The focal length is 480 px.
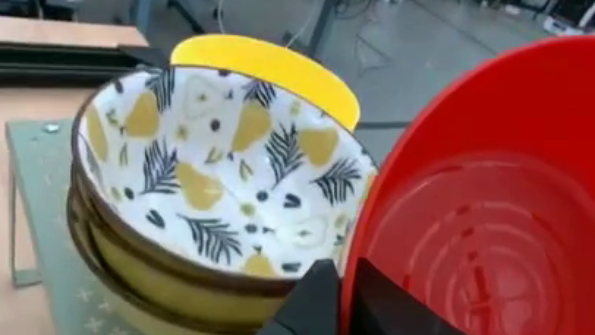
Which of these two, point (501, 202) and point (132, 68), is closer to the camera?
point (501, 202)

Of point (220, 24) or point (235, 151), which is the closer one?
point (235, 151)

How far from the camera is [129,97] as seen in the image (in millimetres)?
189

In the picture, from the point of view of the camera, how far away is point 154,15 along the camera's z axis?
3005 millimetres

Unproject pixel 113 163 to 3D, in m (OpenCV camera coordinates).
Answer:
(-0.072, -0.002, 0.183)

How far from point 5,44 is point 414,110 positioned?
281.7 centimetres

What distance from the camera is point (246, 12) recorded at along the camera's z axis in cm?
351.8

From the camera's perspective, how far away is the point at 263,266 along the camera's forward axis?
20.0 centimetres

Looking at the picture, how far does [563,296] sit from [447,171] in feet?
0.187

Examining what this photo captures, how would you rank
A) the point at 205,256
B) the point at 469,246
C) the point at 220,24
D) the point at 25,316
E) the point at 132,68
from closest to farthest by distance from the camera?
1. the point at 469,246
2. the point at 205,256
3. the point at 25,316
4. the point at 132,68
5. the point at 220,24

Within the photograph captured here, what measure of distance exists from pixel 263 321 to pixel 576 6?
18.673 ft

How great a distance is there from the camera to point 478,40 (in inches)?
196.35

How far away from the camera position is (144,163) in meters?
0.201

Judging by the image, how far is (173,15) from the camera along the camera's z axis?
10.184ft

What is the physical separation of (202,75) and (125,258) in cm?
10.2

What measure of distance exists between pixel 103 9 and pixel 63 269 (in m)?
2.998

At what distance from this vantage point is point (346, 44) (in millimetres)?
3734

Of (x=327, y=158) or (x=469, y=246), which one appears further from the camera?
(x=327, y=158)

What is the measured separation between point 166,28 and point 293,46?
861 millimetres

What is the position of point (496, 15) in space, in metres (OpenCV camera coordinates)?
(2.197, -1.681, 5.388)

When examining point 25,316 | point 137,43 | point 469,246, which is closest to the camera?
point 469,246

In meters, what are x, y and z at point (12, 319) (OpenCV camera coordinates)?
(-0.199, 0.106, 0.319)

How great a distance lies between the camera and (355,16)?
428.5 centimetres
